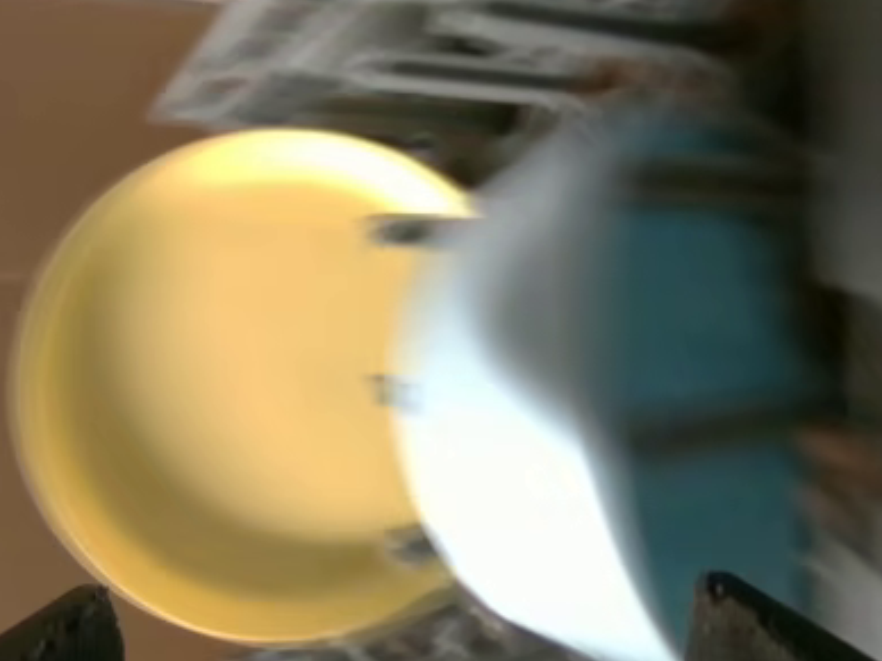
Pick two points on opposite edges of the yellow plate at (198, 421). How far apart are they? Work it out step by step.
Actual span ≈ 17.7 cm
Opposite edges: (220, 635), (248, 132)
Span in pixels = sqrt((248 - 220)^2 + (635 - 132)^2) = 504 px
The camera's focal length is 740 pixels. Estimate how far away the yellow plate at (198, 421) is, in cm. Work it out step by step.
Distance = focal length * actual span / span in pixels = 740 * 17.7 / 504 = 26.0 cm
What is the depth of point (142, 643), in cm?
57.6
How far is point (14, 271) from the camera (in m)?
0.54
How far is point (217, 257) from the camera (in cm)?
26.6
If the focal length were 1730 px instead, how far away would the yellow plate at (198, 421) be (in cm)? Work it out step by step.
Distance = focal length * actual span / span in pixels = 1730 * 17.7 / 504 = 60.8 cm
